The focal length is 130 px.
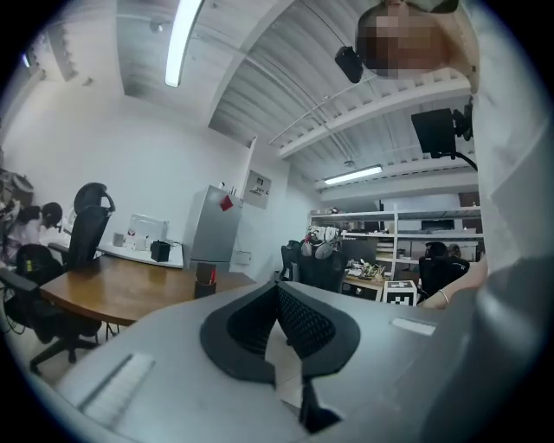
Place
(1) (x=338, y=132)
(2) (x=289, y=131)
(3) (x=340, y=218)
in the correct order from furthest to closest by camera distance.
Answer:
1. (3) (x=340, y=218)
2. (2) (x=289, y=131)
3. (1) (x=338, y=132)

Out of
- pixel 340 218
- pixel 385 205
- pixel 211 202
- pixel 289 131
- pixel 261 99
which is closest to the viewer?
pixel 211 202

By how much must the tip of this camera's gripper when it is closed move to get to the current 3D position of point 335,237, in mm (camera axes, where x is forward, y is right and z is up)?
(980, 512, -105)

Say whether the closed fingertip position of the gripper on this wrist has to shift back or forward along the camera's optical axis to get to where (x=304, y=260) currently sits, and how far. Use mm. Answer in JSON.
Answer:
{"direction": "forward", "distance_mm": 1130}

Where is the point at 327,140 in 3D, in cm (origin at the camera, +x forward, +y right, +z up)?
(216.0, 96.7, 150.4)

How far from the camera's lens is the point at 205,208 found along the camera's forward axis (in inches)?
52.67

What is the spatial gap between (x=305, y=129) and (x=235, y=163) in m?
1.41

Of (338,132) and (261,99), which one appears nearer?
(261,99)

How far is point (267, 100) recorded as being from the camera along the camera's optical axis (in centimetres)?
157.7

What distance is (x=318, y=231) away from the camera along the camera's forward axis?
1138mm

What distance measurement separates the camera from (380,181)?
2772 millimetres

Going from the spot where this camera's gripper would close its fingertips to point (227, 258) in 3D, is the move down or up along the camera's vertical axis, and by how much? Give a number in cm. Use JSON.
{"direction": "down", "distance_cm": 44.6}

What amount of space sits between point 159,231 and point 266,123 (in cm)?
230.7

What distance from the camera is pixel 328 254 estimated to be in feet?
3.47

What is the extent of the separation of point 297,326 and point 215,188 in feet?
5.21

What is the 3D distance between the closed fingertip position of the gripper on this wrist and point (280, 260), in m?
2.67

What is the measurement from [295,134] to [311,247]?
7.089 ft

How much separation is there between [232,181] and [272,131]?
1228 millimetres

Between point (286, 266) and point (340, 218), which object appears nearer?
point (286, 266)

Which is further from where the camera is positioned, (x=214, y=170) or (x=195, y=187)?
(x=214, y=170)

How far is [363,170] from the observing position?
2058mm

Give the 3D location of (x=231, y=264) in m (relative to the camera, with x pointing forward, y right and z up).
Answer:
(1.949, -0.716, -0.712)

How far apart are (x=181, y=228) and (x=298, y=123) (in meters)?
2.53

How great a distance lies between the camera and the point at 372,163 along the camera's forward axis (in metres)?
2.41

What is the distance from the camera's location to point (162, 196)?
1484 millimetres

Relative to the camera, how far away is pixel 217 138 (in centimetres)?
201.5

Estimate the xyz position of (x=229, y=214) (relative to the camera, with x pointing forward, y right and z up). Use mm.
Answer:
(1582, -588, 70)
